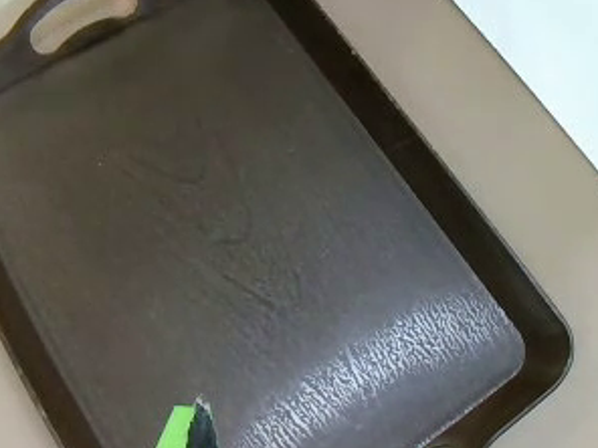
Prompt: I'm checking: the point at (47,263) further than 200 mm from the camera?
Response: yes

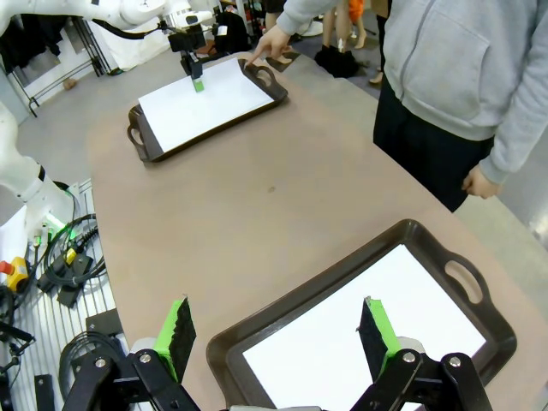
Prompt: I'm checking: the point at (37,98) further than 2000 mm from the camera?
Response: yes

